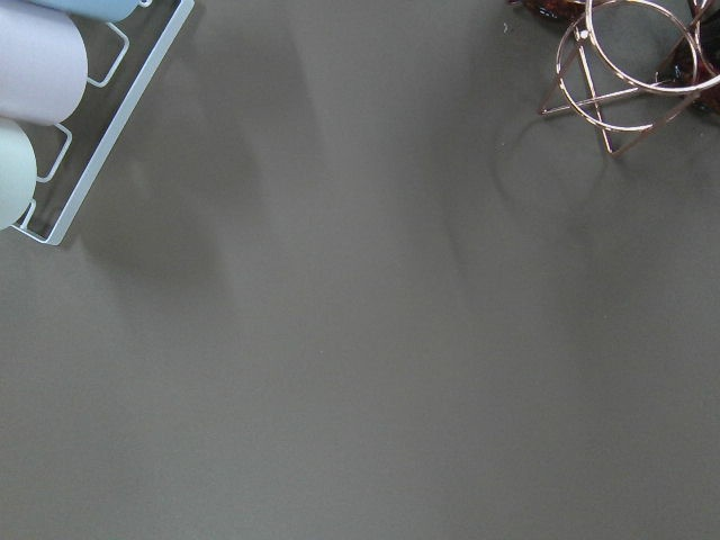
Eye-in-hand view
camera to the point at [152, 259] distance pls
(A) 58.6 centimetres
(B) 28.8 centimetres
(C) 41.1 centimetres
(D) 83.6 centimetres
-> (C) 41.1 centimetres
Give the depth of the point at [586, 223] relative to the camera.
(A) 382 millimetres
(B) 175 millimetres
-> (A) 382 millimetres
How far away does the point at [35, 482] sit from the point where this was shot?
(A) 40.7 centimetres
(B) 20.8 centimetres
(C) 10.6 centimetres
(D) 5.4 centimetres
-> (A) 40.7 centimetres
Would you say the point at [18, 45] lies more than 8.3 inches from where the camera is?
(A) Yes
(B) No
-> (A) Yes
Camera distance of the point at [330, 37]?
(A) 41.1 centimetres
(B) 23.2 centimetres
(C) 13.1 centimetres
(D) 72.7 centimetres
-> (A) 41.1 centimetres
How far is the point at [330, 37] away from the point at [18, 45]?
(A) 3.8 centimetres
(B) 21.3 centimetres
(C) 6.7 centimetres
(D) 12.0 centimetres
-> (B) 21.3 centimetres
